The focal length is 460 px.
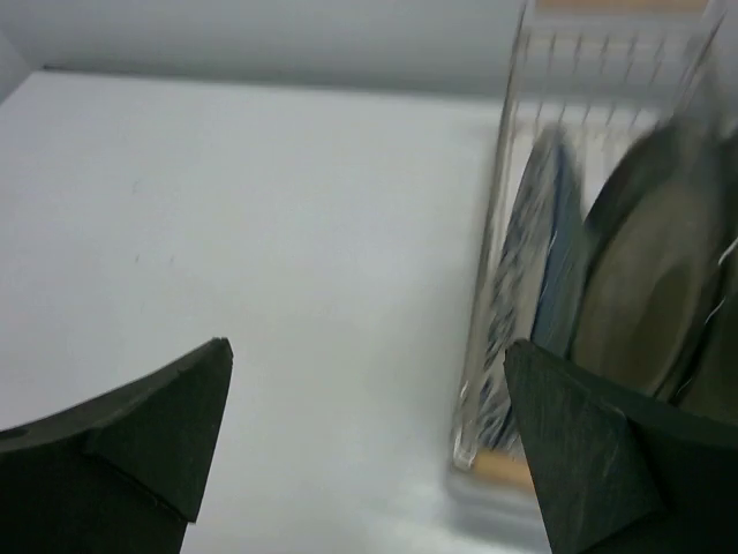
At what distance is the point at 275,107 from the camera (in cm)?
62.2

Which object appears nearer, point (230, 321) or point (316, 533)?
point (316, 533)

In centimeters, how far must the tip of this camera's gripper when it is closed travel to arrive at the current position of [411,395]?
26.6

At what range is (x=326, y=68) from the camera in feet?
2.302

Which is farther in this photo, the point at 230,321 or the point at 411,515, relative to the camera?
the point at 230,321

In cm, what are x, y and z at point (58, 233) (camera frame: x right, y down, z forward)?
(-39.5, -6.1, 55.5)

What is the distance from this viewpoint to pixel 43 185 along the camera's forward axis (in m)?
0.604

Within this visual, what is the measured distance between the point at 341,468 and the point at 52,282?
1.324 ft

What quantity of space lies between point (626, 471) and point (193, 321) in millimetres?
454

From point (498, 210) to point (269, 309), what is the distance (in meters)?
0.260

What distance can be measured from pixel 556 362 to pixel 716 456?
0.190ft

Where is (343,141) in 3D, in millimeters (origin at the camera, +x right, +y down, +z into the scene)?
(-43, -178, 572)

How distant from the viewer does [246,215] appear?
52.9 centimetres

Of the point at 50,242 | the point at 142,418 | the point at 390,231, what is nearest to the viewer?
the point at 142,418

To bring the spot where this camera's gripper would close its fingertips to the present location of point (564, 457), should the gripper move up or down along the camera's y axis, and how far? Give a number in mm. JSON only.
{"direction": "down", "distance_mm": 19}

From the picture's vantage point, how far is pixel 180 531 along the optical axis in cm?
10.9

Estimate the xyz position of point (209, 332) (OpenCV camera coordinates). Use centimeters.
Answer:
(-17.0, 5.1, 45.8)

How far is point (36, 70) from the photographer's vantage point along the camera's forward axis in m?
0.771

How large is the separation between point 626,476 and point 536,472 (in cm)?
4.8

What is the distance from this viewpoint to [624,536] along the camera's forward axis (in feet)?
0.265

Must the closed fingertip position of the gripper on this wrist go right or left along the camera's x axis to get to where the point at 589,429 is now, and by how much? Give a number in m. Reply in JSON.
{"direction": "right", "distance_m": 0.046}

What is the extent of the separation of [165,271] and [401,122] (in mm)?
337

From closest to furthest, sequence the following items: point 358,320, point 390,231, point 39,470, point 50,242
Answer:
point 39,470, point 358,320, point 390,231, point 50,242

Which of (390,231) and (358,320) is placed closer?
(358,320)

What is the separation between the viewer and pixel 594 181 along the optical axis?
18.99 inches

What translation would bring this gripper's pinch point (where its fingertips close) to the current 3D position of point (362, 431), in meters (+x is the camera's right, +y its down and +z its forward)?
(-0.010, 0.106, 0.242)

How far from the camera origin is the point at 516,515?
1.131 feet
